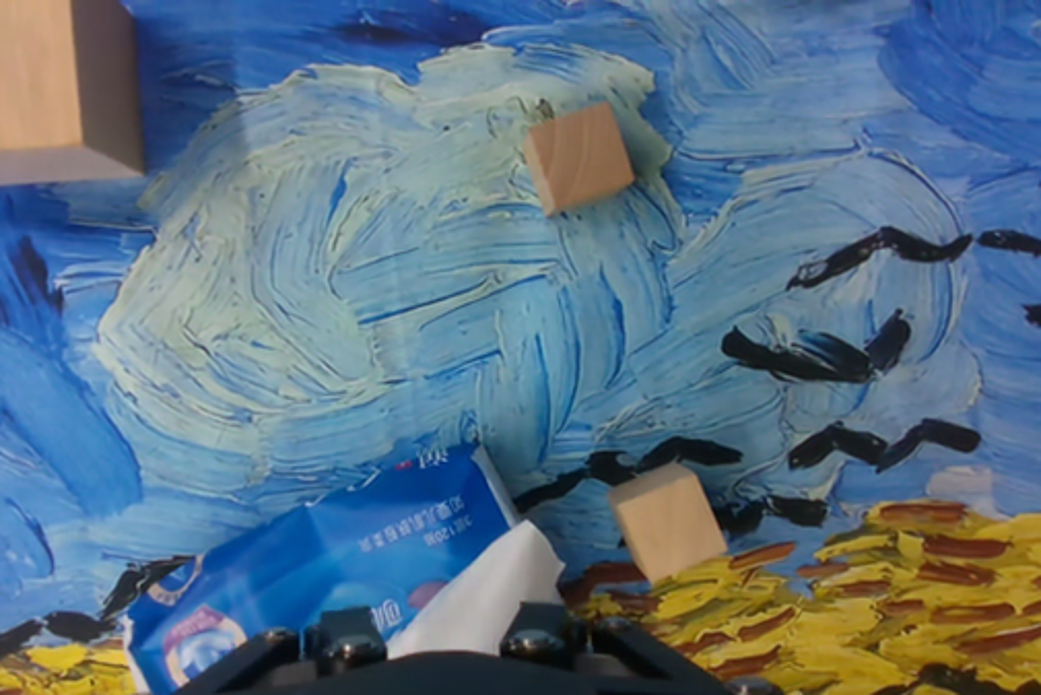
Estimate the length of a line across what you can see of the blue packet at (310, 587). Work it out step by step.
Physical size ≈ 13.7 cm
Opposite edges: (135, 664), (508, 500)
Size in pixels = √((508 - 135)² + (664 - 500)²) = 407 px
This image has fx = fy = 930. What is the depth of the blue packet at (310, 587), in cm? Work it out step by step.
Depth = focal length · physical size / size in pixels = 930 · 13.7 / 407 = 31.3 cm
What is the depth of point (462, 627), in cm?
28.1
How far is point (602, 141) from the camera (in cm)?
32.3
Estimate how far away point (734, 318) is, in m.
0.35
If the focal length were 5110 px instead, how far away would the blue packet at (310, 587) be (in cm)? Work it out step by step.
Depth = focal length · physical size / size in pixels = 5110 · 13.7 / 407 = 172.0 cm
